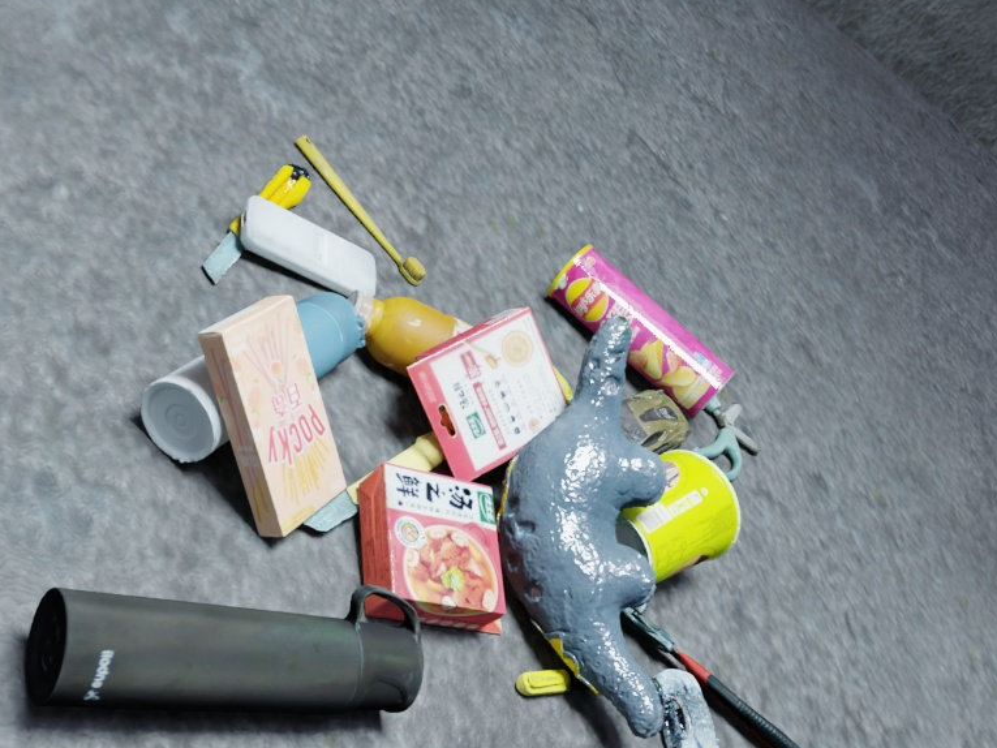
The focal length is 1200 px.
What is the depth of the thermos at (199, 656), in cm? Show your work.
Opposite edges: (24, 649), (423, 649)
True span across the line of sight ≈ 25.2 cm
Span in the image = 423 - 24 = 399 px
Distance = focal length · true span / span in the image = 1200 · 25.2 / 399 = 75.8 cm
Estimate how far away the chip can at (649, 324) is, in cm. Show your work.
Opposite edges: (563, 265), (714, 396)
True span across the line of sight ≈ 21.5 cm
Span in the image = √((714 - 563)² + (396 - 265)²) = 200 px
Distance = focal length · true span / span in the image = 1200 · 21.5 / 200 = 129.0 cm
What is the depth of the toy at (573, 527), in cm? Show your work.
Opposite edges: (620, 316), (618, 711)
True span across the line of sight ≈ 32.7 cm
Span in the image = √((620 - 618)² + (711 - 316)²) = 395 px
Distance = focal length · true span / span in the image = 1200 · 32.7 / 395 = 99.3 cm
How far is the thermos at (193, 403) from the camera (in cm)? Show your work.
Opposite edges: (150, 439), (353, 304)
True span across the line of sight ≈ 18.9 cm
Span in the image = √((353 - 150)² + (439 - 304)²) = 244 px
Distance = focal length · true span / span in the image = 1200 · 18.9 / 244 = 93.0 cm
